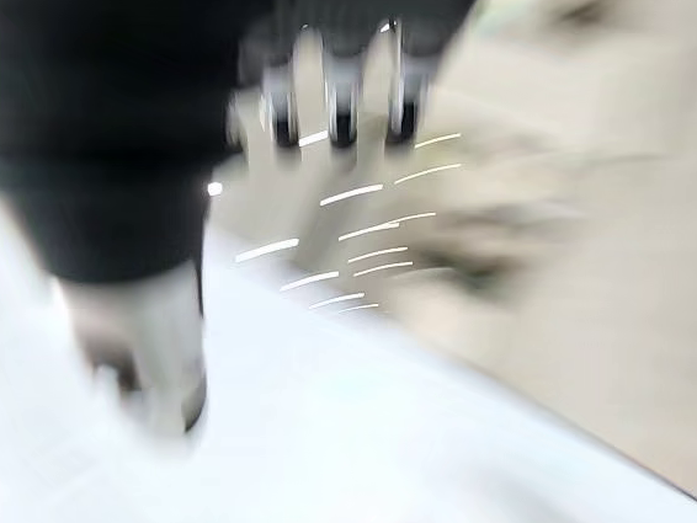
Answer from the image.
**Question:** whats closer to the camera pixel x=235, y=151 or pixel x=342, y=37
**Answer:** pixel x=235, y=151

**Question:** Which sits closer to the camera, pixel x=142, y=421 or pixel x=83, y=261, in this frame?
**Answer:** pixel x=83, y=261

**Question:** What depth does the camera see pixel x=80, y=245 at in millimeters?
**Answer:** 58 millimetres

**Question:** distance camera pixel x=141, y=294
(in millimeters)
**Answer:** 68 millimetres

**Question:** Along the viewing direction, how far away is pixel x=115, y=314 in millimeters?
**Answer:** 76 millimetres

